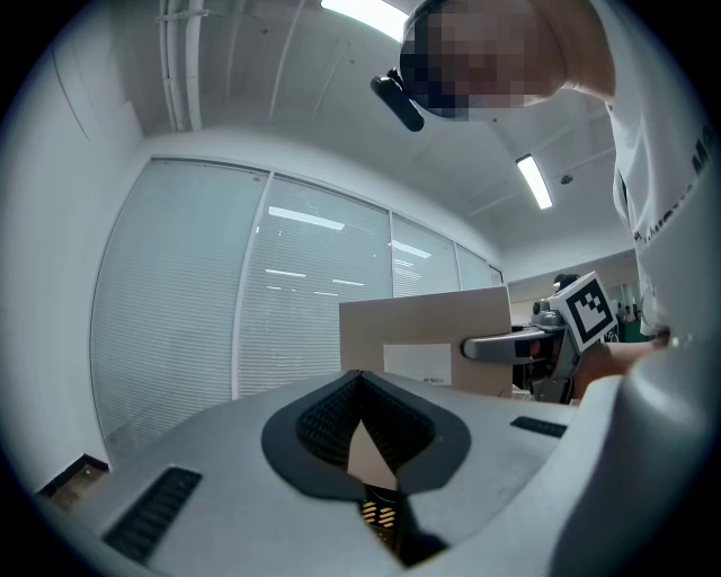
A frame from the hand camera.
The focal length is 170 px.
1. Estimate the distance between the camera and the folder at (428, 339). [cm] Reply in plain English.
Seen from the camera, the folder at (428, 339) lies at a depth of 20.0cm.
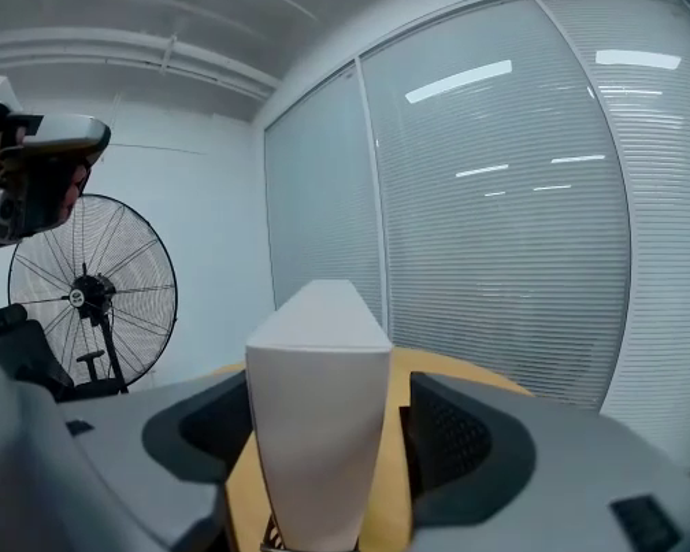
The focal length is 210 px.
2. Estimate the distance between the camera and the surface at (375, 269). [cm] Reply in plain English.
Seen from the camera, the surface at (375, 269) lies at a depth of 115.2cm.
